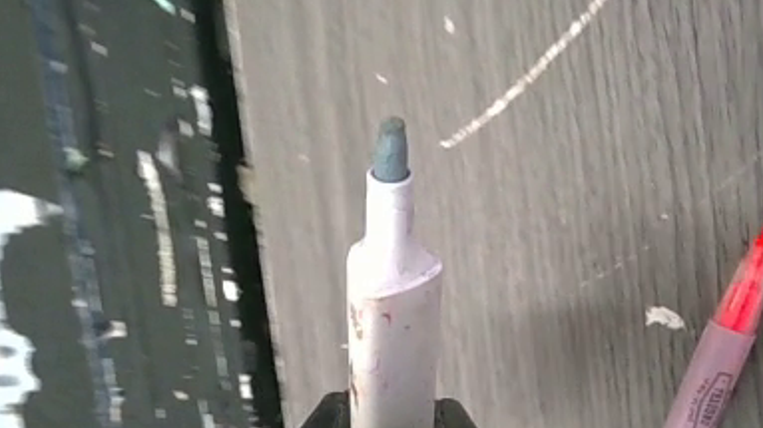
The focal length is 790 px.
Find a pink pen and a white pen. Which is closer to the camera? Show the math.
Pink pen: at (726, 341), depth ≈ 17.8 cm
White pen: at (395, 275), depth ≈ 10.4 cm
Compare the depths: 10.4 < 17.8
Closer: white pen
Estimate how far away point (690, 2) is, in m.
0.178
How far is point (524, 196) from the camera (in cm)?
20.2
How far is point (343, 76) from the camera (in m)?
0.218
